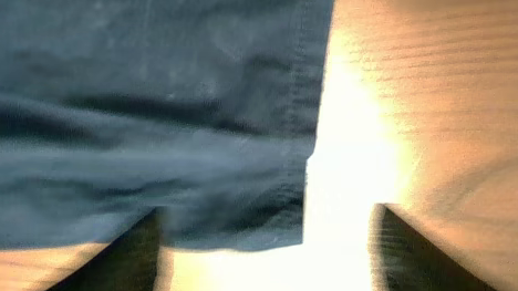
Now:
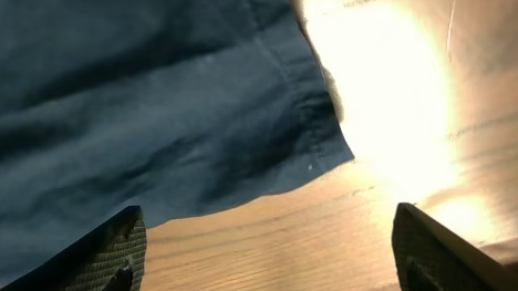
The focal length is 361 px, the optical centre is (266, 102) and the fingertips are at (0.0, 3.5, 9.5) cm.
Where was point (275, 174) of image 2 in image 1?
[245, 235]
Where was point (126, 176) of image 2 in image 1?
[114, 192]
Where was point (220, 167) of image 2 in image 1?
[199, 214]
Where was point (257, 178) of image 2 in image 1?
[230, 233]
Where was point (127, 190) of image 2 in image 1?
[110, 204]
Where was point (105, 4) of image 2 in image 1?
[184, 64]
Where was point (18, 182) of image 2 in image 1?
[14, 160]
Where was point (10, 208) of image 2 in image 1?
out of view
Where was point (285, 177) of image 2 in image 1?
[252, 240]
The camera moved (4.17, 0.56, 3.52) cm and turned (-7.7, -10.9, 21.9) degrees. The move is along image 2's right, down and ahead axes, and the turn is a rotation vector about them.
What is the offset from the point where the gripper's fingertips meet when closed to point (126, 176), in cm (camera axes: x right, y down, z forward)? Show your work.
Same point in image 1: (114, 192)
Lens distortion: small
Without the rotation = (114, 192) rotated by (7.7, 10.9, -21.9) degrees = (223, 173)
Disparity in x = 223 - 126 = 97 px
Pixels from centre = 223 - 266 = -43 px
Depth = (focal length * move right - pixels from centre * move ahead) / disparity = (361 * 4.17 - (-43) * 3.52) / 97 = (1505.37 - (-151.36)) / 97 = 1656.73 / 97 = 17.1 cm
Right of the camera = (x - centre x) * depth / focal length = (126 - 266) * 17.1 / 361 = -6.6 cm
Down from the camera = (y - centre y) * depth / focal length = (176 - 102) * 17.1 / 361 = 3.5 cm
Offset = (right, down, depth) - fingertips = (-6.6, 3.5, 17.1) - (0.0, 3.5, 9.5) = (-6.6, 0.0, 7.6) cm
Would the fingertips close on that exact spot? no
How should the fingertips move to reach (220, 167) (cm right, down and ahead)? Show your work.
Same point in image 1: (199, 214)
Lens distortion: small
Without the rotation = (199, 214) rotated by (7.7, 10.9, -21.9) degrees = (304, 166)
Disparity in x = 304 - 220 = 84 px
Pixels from centre = 304 - 266 = 38 px
Depth = (focal length * move right - pixels from centre * move ahead) / disparity = (361 * 4.17 - 38 * 3.52) / 84 = (1505.37 - 133.76) / 84 = 1371.61 / 84 = 16.3 cm
Right of the camera = (x - centre x) * depth / focal length = (220 - 266) * 16.3 / 361 = -2.1 cm
Down from the camera = (y - centre y) * depth / focal length = (167 - 102) * 16.3 / 361 = 2.9 cm
Offset = (right, down, depth) - fingertips = (-2.1, 2.9, 16.3) - (0.0, 3.5, 9.5) = (-2.1, -0.6, 6.8) cm
Would the fingertips close on that exact spot? no
